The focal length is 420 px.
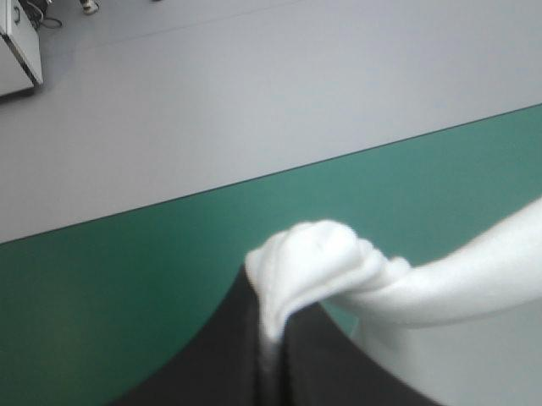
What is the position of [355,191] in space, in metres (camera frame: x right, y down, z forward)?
(0.092, 0.010, 0.439)

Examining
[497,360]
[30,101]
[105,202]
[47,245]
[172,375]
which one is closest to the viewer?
[172,375]

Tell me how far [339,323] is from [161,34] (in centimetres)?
206.8

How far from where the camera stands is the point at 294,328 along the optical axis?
0.082 meters

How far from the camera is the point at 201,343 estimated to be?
0.252 ft

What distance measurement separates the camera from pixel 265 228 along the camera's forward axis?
418mm

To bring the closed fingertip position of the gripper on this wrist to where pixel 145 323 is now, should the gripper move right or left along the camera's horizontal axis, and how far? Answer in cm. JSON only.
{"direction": "left", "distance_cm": 10.8}

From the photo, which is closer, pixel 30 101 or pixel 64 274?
pixel 64 274

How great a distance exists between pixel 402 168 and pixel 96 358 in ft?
1.133

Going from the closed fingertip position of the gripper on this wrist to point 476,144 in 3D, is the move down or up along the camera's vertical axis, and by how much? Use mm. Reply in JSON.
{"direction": "up", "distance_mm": 74}

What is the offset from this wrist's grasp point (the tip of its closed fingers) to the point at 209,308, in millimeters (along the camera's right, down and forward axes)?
(-53, 80, 251)

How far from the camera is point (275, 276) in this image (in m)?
0.105

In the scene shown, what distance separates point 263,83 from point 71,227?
1.438m

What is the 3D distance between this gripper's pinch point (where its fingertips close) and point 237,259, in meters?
0.285

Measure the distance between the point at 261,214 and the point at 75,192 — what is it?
1299 mm

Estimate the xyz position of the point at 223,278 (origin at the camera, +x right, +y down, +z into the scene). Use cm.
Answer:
(-4.1, 9.0, 38.8)

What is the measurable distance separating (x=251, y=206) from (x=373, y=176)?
0.443 feet

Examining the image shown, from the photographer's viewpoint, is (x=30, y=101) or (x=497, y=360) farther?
(x=30, y=101)

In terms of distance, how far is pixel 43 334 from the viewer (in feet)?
1.206

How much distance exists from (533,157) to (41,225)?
1465 mm

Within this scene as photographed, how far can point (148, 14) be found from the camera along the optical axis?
7.459ft

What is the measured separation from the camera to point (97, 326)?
1.209 feet

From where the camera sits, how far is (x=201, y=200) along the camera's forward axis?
0.446 metres

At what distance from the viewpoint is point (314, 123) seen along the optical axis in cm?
159.7

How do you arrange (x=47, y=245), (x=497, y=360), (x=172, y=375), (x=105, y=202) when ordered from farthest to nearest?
1. (x=105, y=202)
2. (x=47, y=245)
3. (x=497, y=360)
4. (x=172, y=375)

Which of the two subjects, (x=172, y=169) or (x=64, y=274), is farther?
(x=172, y=169)

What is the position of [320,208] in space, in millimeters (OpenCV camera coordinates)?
(54, 27, 429)
